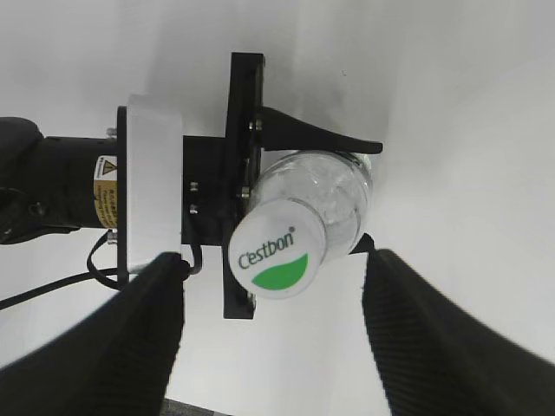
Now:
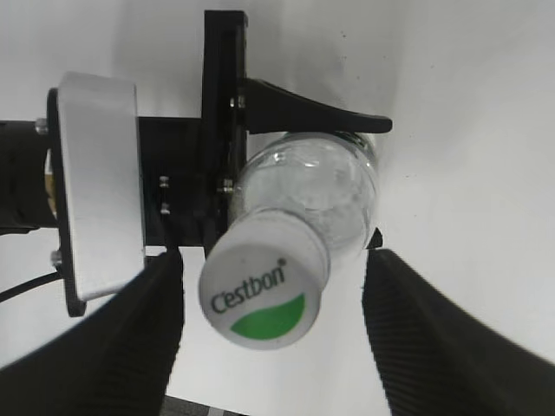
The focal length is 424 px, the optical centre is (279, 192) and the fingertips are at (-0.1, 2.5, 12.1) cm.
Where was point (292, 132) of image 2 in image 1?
[300, 150]
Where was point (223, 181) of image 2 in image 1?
[241, 188]
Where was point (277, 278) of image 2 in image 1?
[288, 242]
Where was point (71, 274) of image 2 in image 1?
[125, 249]
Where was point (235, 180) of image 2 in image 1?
[251, 187]
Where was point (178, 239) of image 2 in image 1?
[200, 238]
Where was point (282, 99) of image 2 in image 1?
[292, 124]
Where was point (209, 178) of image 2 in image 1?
[230, 185]
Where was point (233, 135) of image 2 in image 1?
[251, 152]
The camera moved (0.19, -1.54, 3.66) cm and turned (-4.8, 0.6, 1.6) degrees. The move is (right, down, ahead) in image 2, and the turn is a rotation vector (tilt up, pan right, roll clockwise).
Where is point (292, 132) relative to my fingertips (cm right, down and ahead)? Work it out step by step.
In image 1: (300, 150)
Lens distortion: small
With the camera's turn undone = (300, 150) rotated by (4.8, -0.6, -1.6) degrees = (294, 113)
Parallax in y = 113 - 132 = -19 px
Pixels from centre = 113 - 192 = -79 px
Depth = (focal length * move down - pixels from centre * move ahead) / parallax = (424 * (-1.54) - (-79) * 3.66) / (-19) = (-652.96 - (-289.14)) / (-19) = -363.82 / (-19) = 19.1 cm
Right of the camera = (x - centre x) * depth / focal length = (292 - 279) * 19.1 / 424 = 0.6 cm
Down from the camera = (y - centre y) * depth / focal length = (132 - 192) * 19.1 / 424 = -2.7 cm
From the fingertips = (right, down, depth) - fingertips = (0.6, -2.7, 19.1) - (-0.1, 2.5, 12.1) = (0.7, -5.2, 7.0) cm
Is that point where the fingertips would close? no
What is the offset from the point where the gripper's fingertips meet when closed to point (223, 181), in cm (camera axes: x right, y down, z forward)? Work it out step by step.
In image 1: (241, 188)
Lens distortion: small
With the camera's turn undone = (241, 188) rotated by (4.8, -0.6, -1.6) degrees = (236, 153)
Parallax in y = 153 - 181 = -28 px
Pixels from centre = 153 - 192 = -39 px
Depth = (focal length * move down - pixels from centre * move ahead) / parallax = (424 * (-1.54) - (-39) * 3.66) / (-28) = (-652.96 - (-142.74)) / (-28) = -510.22 / (-28) = 18.2 cm
Right of the camera = (x - centre x) * depth / focal length = (223 - 279) * 18.2 / 424 = -2.4 cm
Down from the camera = (y - centre y) * depth / focal length = (181 - 192) * 18.2 / 424 = -0.5 cm
From the fingertips = (right, down, depth) - fingertips = (-2.4, -0.5, 18.2) - (-0.1, 2.5, 12.1) = (-2.3, -3.0, 6.1) cm
Is that point where the fingertips would close? no
